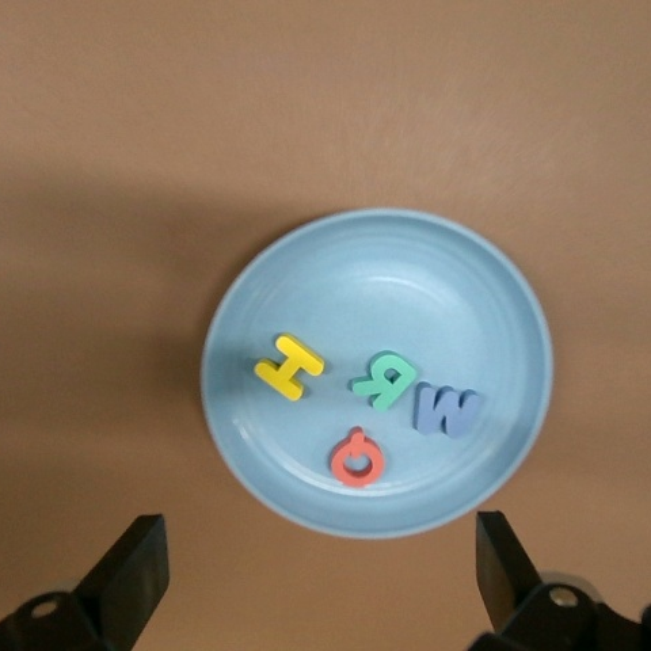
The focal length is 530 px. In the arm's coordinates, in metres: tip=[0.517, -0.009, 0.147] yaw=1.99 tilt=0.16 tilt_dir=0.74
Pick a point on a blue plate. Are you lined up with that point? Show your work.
Blue plate: pixel (364, 284)
Where the gripper would land: (322, 365)
Offset right in the picture ≈ 0.024 m
Offset up in the picture ≈ 0.045 m
Picture right, in the arm's axes = (cos(yaw), sin(yaw)) = (cos(1.99), sin(1.99)) = (-0.407, 0.913)
Picture up, in the arm's axes = (-sin(yaw), cos(yaw)) = (-0.913, -0.407)
Move = offset right × picture right + offset up × picture up = 0.024 × (-0.407, 0.913) + 0.045 × (-0.913, -0.407) = (-0.051, 0.004) m
Goal = tip + move = (0.517, -0.009) + (-0.051, 0.004) = (0.466, -0.005) m
Distance to move = √((-0.051)² + 0.004²) = 0.051 m
Lined up (within 0.02 m)? 0.051 ≥ 0.02, so no
